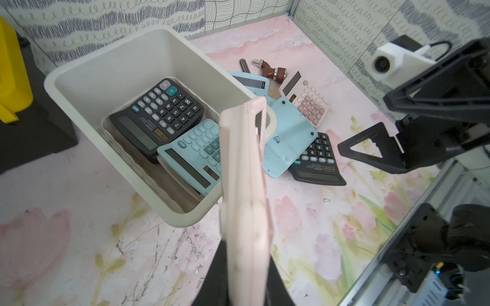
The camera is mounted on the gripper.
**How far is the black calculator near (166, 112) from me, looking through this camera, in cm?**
~35.3 cm

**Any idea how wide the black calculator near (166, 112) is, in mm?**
~145 mm

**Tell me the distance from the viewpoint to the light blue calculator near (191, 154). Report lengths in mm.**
~325 mm

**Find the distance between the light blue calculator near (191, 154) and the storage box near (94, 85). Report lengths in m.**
~0.194 m

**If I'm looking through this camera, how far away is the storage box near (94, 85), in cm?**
~29.2 cm

